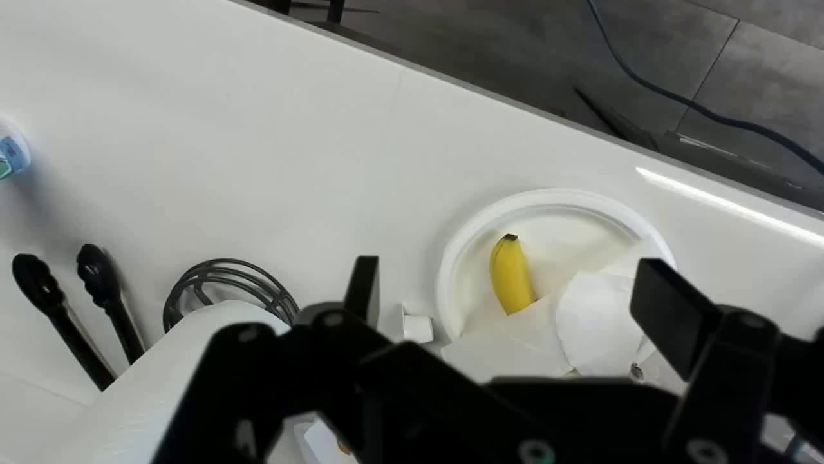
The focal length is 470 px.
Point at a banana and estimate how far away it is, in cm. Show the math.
Location: (507, 261)
Edges: (491, 279), (528, 269)
Apparent size = √((528 − 491)² + (279 − 269)²) = 38 px
Physical size ≈ 3.6 cm
Depth = focal length × physical size / apparent size = 470 × 3.6 / 38 = 44.5 cm
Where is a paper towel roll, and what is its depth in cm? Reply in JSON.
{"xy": [116, 434], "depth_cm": 36.4}
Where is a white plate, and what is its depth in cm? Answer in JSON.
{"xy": [576, 229], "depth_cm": 44.1}
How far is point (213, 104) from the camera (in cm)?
46.5
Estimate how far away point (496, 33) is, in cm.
117.5
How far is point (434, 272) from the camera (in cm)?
49.0
